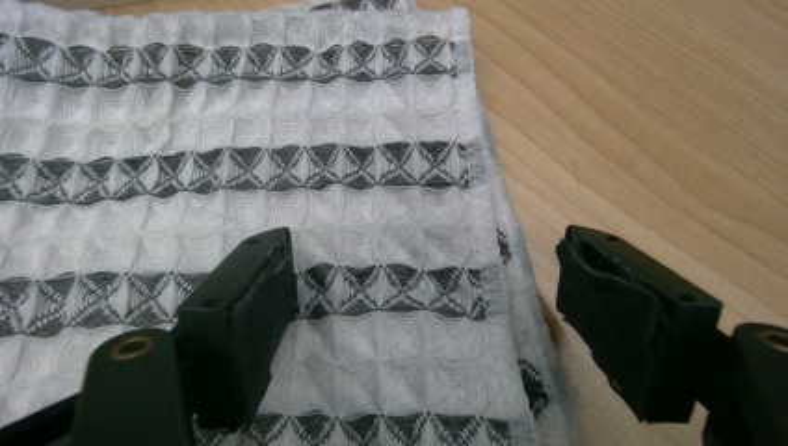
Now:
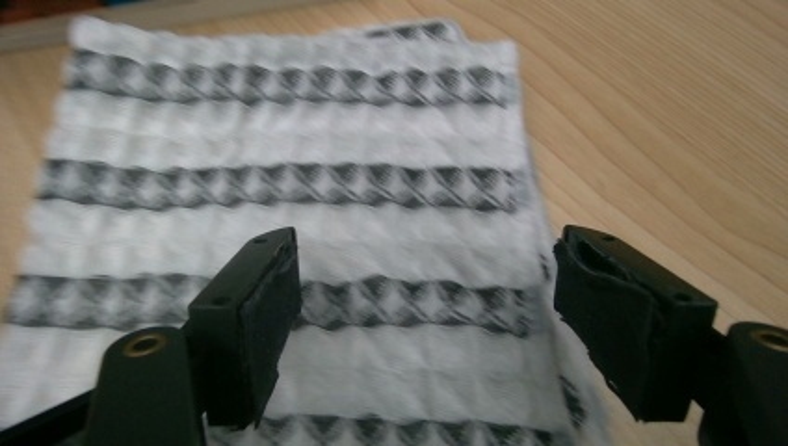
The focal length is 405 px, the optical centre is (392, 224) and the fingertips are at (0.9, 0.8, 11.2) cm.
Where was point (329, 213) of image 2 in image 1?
[270, 199]
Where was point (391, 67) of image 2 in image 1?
[335, 41]
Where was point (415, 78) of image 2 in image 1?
[362, 52]
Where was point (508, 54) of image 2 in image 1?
[459, 21]
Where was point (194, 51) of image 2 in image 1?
[118, 30]
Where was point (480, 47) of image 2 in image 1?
[430, 15]
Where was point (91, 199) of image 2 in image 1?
[9, 196]
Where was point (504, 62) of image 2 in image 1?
[455, 29]
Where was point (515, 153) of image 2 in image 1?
[470, 125]
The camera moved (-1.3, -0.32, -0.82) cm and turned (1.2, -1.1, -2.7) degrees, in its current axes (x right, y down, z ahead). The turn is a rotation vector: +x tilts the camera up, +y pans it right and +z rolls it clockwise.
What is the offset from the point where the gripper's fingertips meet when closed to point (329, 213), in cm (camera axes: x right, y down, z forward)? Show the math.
Same point in image 1: (270, 199)
Lens distortion: small
With the camera's turn undone = (270, 199) rotated by (-1.2, 1.1, 2.7) degrees = (280, 202)
Shift in x = 280 - 329 = -49 px
Pixels from centre = 280 - 392 = -112 px
Depth = (focal length · move right - pixels from centre · move ahead) / shift = (405 · (-1.3) - (-112) · (-0.82)) / (-49) = (-526.5 - 91.84) / (-49) = -618.34 / (-49) = 12.6 cm
Right of the camera = (x - centre x) · depth / focal length = (329 - 392) · 12.6 / 405 = -2.0 cm
Down from the camera = (y - centre y) · depth / focal length = (213 - 224) · 12.6 / 405 = -0.3 cm
From the fingertips = (right, down, depth) - fingertips = (-2.0, -0.3, 12.6) - (0.9, 0.8, 11.2) = (-2.9, -1.1, 1.4) cm
Is that point where the fingertips would close? no
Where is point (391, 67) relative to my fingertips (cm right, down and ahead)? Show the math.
Same point in image 1: (335, 41)
Lens distortion: small
With the camera's turn undone = (335, 41) rotated by (-1.2, 1.1, 2.7) degrees = (352, 49)
Shift in x = 352 - 391 = -39 px
Pixels from centre = 352 - 392 = -40 px
Depth = (focal length · move right - pixels from centre · move ahead) / shift = (405 · (-1.3) - (-40) · (-0.82)) / (-39) = (-526.5 - 32.8) / (-39) = -559.3 / (-39) = 14.3 cm
Right of the camera = (x - centre x) · depth / focal length = (391 - 392) · 14.3 / 405 = 0.0 cm
Down from the camera = (y - centre y) · depth / focal length = (67 - 224) · 14.3 / 405 = -5.5 cm
From the fingertips = (right, down, depth) - fingertips = (0.0, -5.5, 14.3) - (0.9, 0.8, 11.2) = (-0.9, -6.3, 3.1) cm
Is that point where the fingertips would close? no
